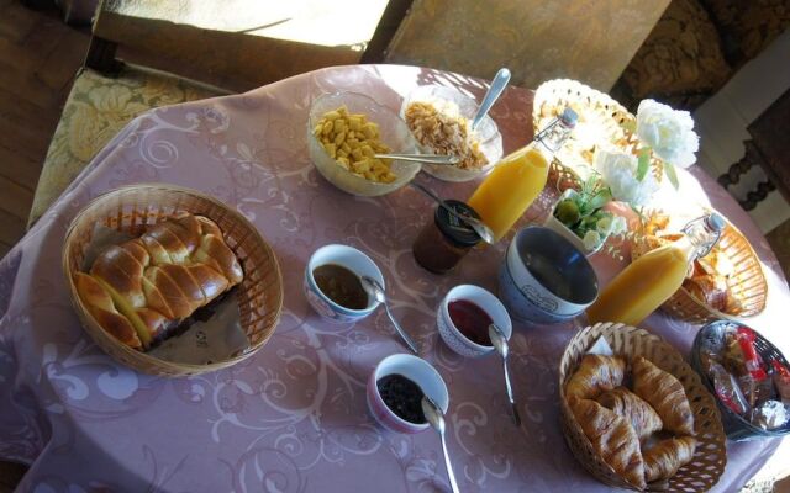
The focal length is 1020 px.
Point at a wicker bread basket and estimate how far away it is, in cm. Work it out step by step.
Location: (162, 208)
Edges: (73, 221), (280, 309)
Size in the image = √((280 − 73)² + (309 − 221)²) = 225 px
Actual size ≈ 28.8 cm
Distance = focal length × actual size / size in the image = 1020 × 28.8 / 225 = 130.6 cm
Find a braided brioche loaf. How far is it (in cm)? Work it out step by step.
Location: (158, 279)
Edges: (90, 313), (226, 244)
Size in the image = √((226 − 90)² + (313 − 244)²) = 153 px
Actual size ≈ 18.5 cm
Distance = focal length × actual size / size in the image = 1020 × 18.5 / 153 = 123.3 cm
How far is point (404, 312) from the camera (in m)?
1.444
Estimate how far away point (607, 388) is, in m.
1.445
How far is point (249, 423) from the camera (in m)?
1.230
